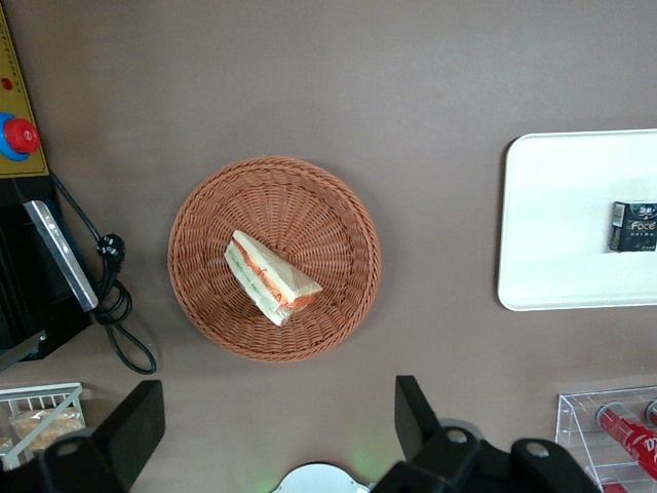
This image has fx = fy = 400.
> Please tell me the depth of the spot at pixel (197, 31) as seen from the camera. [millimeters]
531 mm
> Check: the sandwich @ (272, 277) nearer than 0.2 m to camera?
Nope
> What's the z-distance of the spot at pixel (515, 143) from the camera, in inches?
22.3 in
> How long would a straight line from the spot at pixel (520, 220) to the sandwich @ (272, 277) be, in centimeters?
37.7 cm
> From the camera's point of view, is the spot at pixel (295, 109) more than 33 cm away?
Yep
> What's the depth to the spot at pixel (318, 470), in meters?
0.684 m
